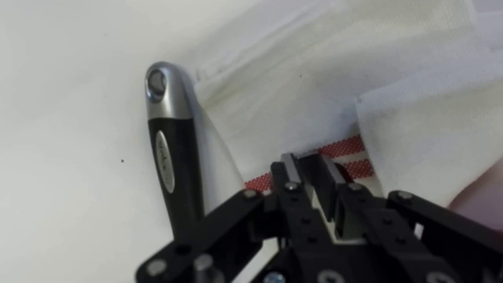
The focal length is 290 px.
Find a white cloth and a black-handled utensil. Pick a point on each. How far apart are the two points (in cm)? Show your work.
White cloth: pixel (430, 117), depth ≈ 13.0 cm
Black-handled utensil: pixel (171, 129), depth ≈ 16.4 cm
Difference in the image plane ≈ 12.6 cm
Depth difference = 16.4 - 13.0 = 3.4 cm
Total distance = √(difference in the image plane² + depth difference²) = √(12.6² + 3.4²) = 13.1 cm
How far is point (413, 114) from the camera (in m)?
0.13
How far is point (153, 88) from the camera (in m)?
0.16
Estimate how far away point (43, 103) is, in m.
0.19
